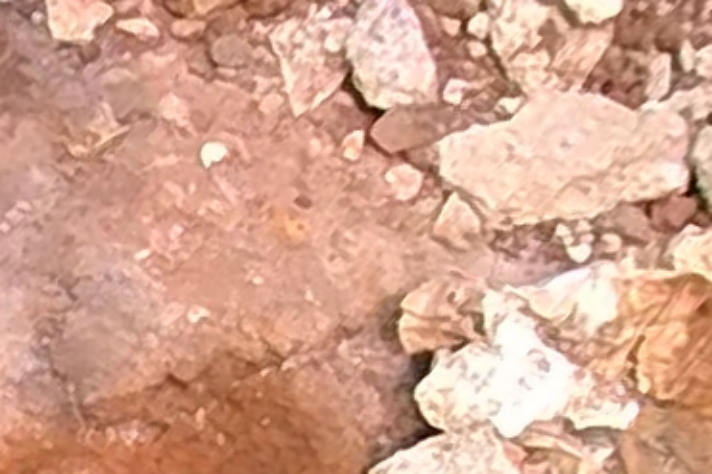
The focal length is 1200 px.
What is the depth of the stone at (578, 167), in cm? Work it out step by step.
Endpoints: (435, 166), (688, 143)
Real size ≈ 14.8 cm
Size in pixels = sqrt((688 - 435)^2 + (166 - 143)^2) = 254 px
Distance = focal length * real size / size in pixels = 1200 * 14.8 / 254 = 69.9 cm
